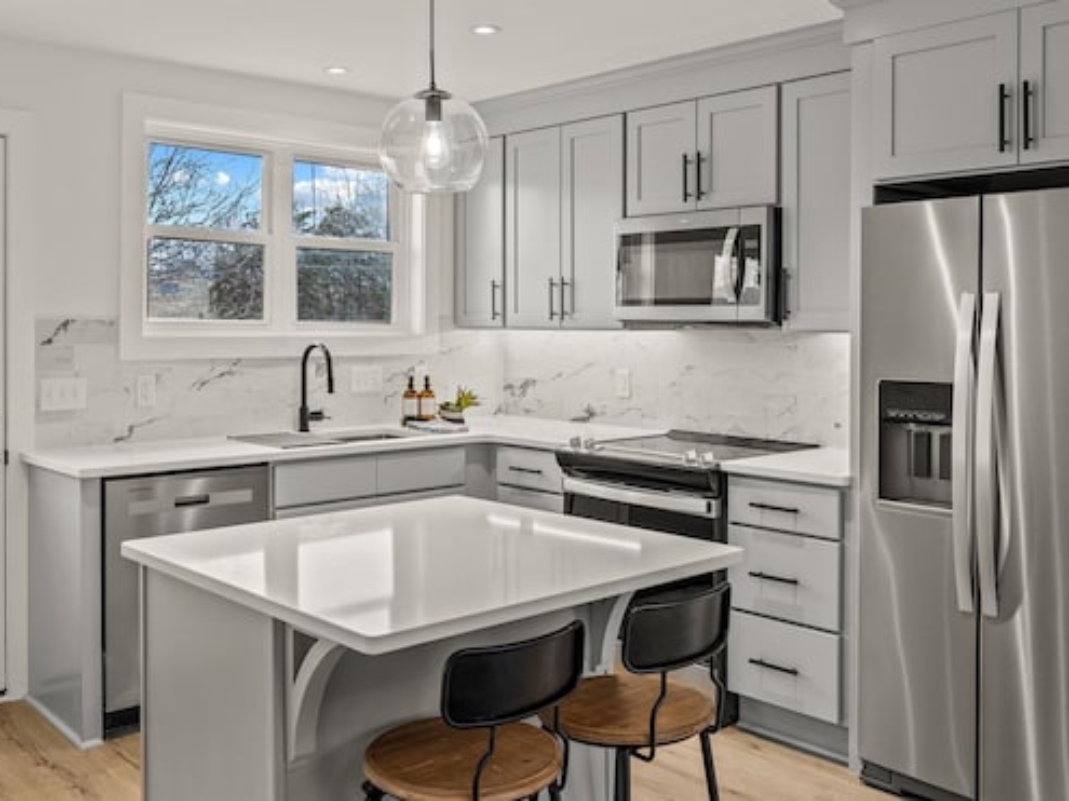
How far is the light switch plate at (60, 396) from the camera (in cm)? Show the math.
Endpoints: (38, 394), (87, 394)
Actual size ~ 18.4 cm
Size in pixels = 87 - 38 = 49 px
Focal length ~ 1080 px
Distance from the camera = focal length * actual size / size in pixels = 1080 * 18.4 / 49 = 405.6 cm
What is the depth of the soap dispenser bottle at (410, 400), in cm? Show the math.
Endpoints: (410, 372), (412, 421)
Actual size ~ 22.5 cm
Size in pixels = sqrt((412 - 410)**2 + (421 - 372)**2) = 49 px
Distance from the camera = focal length * actual size / size in pixels = 1080 * 22.5 / 49 = 495.9 cm
